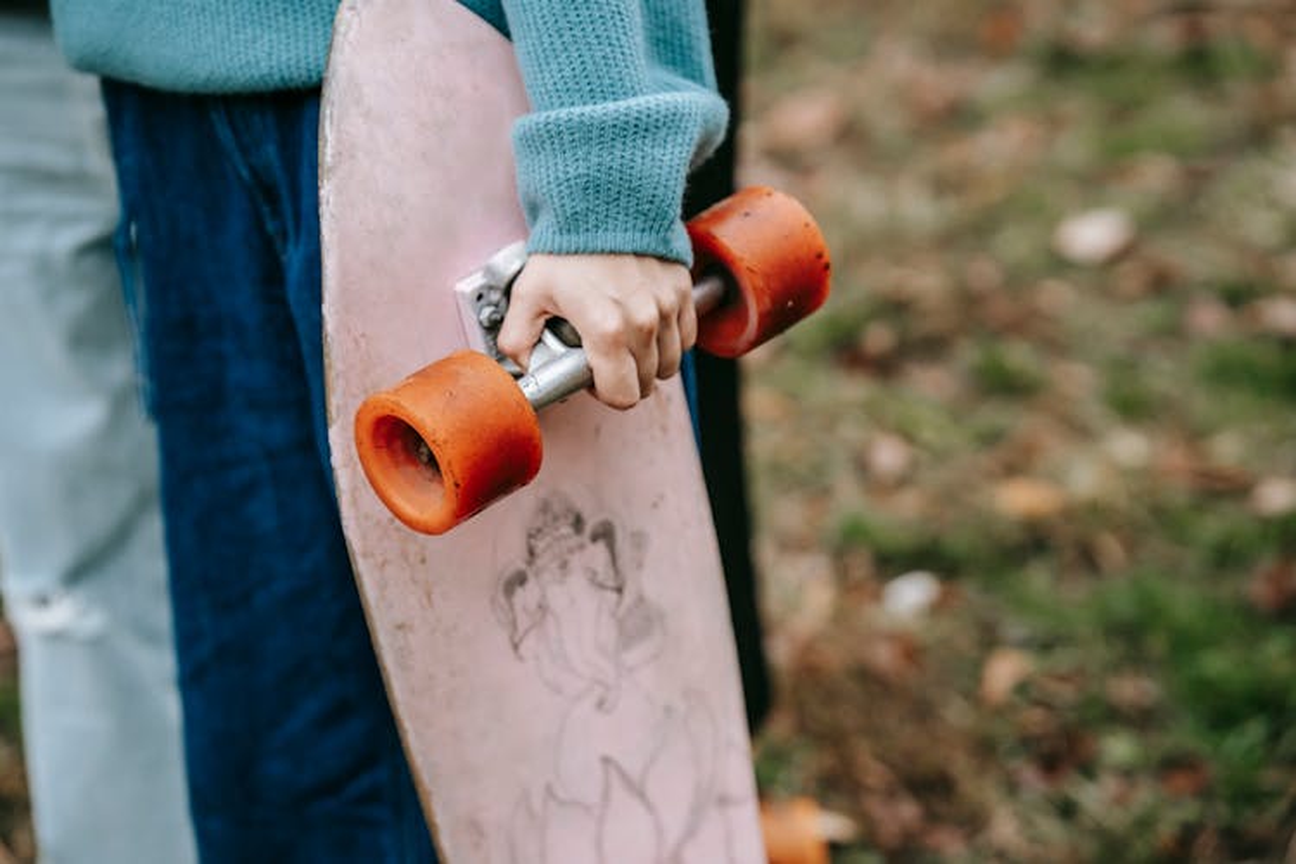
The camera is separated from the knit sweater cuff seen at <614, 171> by 88.0 centimeters.
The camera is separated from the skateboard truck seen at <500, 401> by 86.1 centimeters.
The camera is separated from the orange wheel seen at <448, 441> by 84.7 centimeters.
